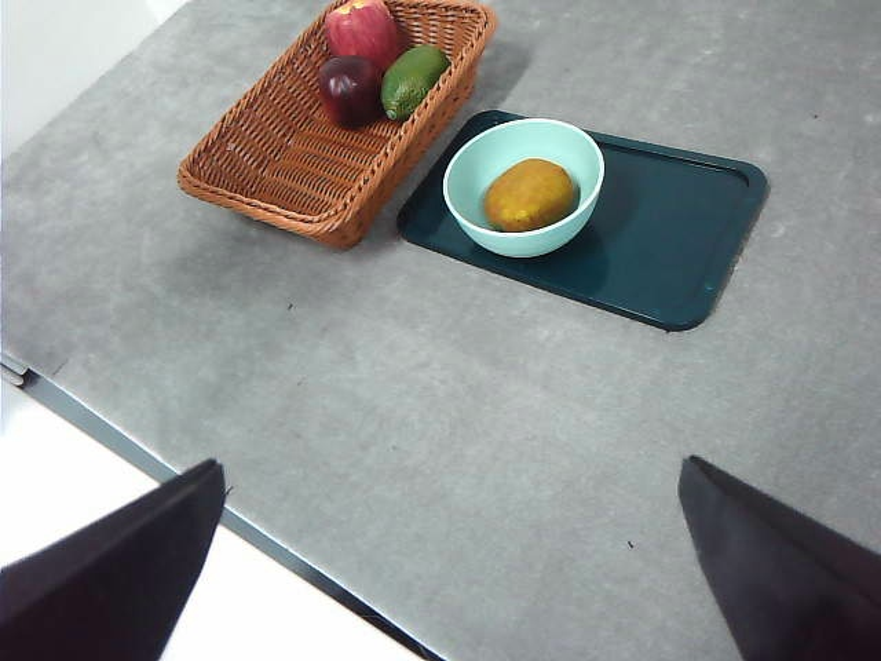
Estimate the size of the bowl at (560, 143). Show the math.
True size ≈ 11.5 cm
Opposite edges: (443, 187), (599, 187)
Size in pixels = 599 - 443 = 156 px
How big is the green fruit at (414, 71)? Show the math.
True size ≈ 7.3 cm
Opposite edges: (385, 109), (435, 47)
Size in pixels = √((435 - 385)² + (109 - 47)²) = 80 px
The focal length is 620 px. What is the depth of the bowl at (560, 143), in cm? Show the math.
Depth = focal length × true size / size in pixels = 620 × 11.5 / 156 = 45.7 cm
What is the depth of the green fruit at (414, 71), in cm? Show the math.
Depth = focal length × true size / size in pixels = 620 × 7.3 / 80 = 56.6 cm
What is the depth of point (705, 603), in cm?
34.1
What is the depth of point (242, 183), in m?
0.59
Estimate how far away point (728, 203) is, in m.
0.47
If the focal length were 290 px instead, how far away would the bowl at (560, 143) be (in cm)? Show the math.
Depth = focal length × true size / size in pixels = 290 × 11.5 / 156 = 21.4 cm
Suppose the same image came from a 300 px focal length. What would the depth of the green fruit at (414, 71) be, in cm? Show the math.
Depth = focal length × true size / size in pixels = 300 × 7.3 / 80 = 27.4 cm
